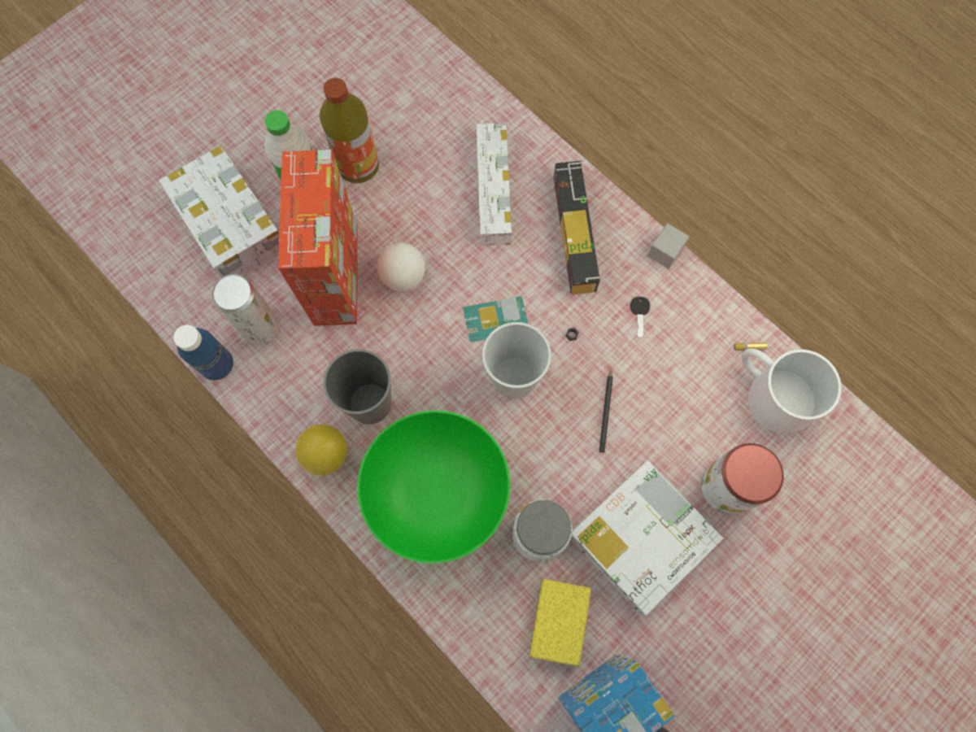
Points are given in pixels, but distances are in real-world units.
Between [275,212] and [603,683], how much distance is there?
784 mm

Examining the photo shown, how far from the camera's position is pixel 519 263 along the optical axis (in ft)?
3.857

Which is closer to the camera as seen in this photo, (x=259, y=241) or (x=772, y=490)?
(x=772, y=490)

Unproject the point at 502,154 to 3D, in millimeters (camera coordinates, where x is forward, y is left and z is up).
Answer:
(1183, -21, 305)

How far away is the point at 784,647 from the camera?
1.021 m

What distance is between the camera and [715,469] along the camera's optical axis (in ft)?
3.322

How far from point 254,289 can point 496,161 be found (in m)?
0.393

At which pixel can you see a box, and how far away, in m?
[616, 699], 0.855 m

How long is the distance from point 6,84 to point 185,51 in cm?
27.8

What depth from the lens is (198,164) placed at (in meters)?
1.156

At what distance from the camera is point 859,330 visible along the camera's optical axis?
76.64 inches

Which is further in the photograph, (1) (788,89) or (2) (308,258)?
(1) (788,89)

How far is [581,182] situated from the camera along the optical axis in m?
1.164

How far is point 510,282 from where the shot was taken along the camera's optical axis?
3.828 ft

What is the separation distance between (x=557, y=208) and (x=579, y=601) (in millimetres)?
555

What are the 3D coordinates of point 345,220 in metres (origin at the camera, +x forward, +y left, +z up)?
(1.085, 0.189, 0.192)

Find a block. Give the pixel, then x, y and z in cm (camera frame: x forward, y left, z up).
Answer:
(668,246), at (113.9, -25.1, 16.7)

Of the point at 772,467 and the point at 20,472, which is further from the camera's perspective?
the point at 20,472

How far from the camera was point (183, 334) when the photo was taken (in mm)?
1023
